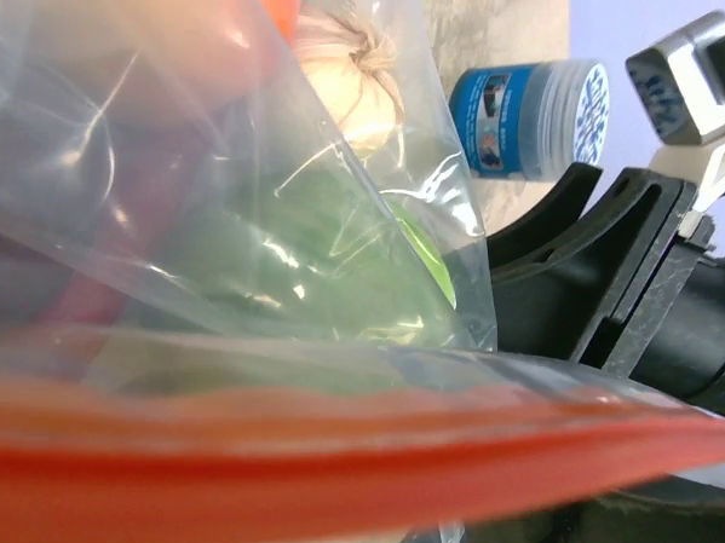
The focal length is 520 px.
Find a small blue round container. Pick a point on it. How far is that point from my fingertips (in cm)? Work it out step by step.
Where the fingertips would meet: at (310, 378), depth: about 14.8 cm
Small blue round container: at (530, 108), depth: about 26.3 cm
Ahead = object depth - fingertip depth = 26.3 - 14.8 = 11.5 cm
Right of the fingertips: about 10.6 cm
Down from the fingertips: about -11.8 cm
Straight-line distance = sqrt(ahead^2 + right^2 + down^2) = sqrt(11.5^2 + 10.6^2 + (-11.8)^2) = 19.6 cm
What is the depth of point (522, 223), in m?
0.238
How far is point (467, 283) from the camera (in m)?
0.190
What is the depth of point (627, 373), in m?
0.181
